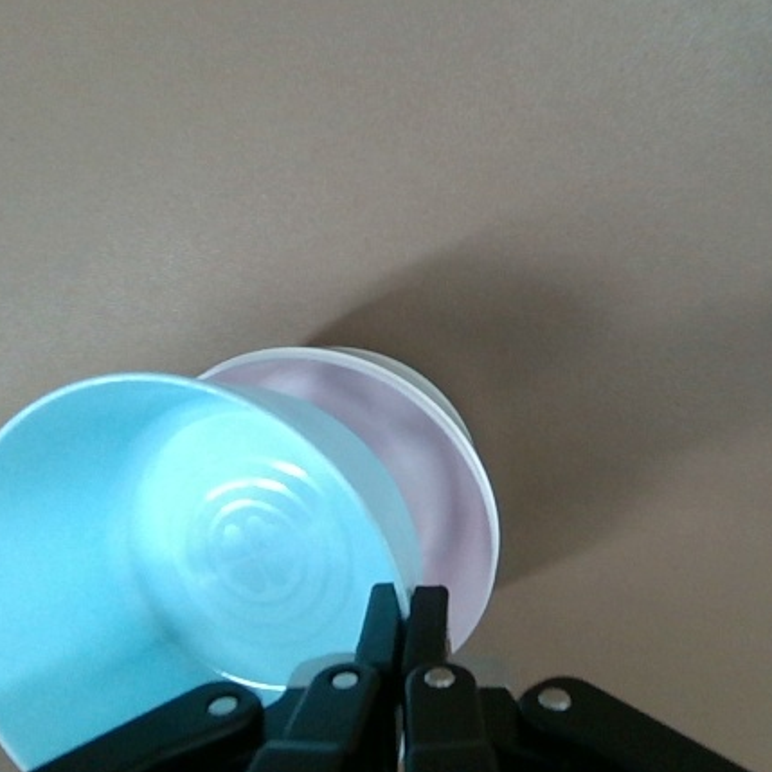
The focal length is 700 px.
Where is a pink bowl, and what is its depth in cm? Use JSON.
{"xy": [443, 486], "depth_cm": 23.2}
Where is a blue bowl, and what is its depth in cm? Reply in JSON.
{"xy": [148, 547], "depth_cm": 20.3}
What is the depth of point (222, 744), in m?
0.103
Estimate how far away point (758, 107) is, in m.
0.210
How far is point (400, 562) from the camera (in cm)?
15.2
